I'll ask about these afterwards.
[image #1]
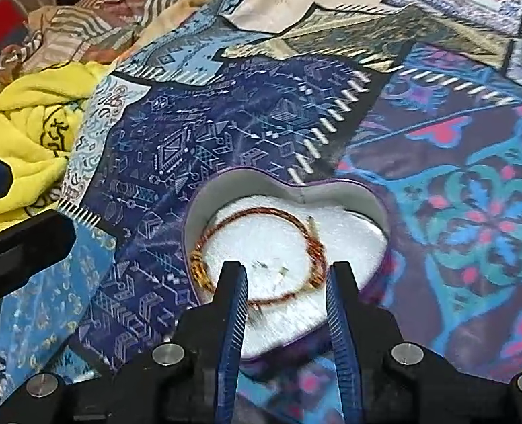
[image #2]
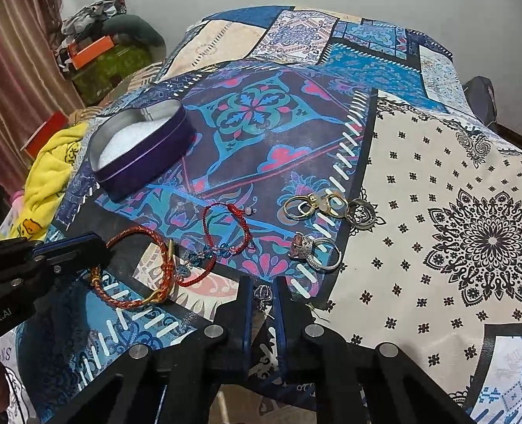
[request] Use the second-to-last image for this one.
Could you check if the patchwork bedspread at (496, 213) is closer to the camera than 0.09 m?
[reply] Nope
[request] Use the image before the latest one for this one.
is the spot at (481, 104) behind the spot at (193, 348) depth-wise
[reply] Yep
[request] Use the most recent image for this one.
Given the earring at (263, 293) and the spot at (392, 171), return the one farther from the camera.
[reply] Looks like the spot at (392, 171).
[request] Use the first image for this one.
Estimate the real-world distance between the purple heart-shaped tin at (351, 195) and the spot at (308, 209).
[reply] It comes to 0.023 m.
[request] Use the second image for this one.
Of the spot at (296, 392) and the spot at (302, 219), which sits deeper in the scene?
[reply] The spot at (302, 219).
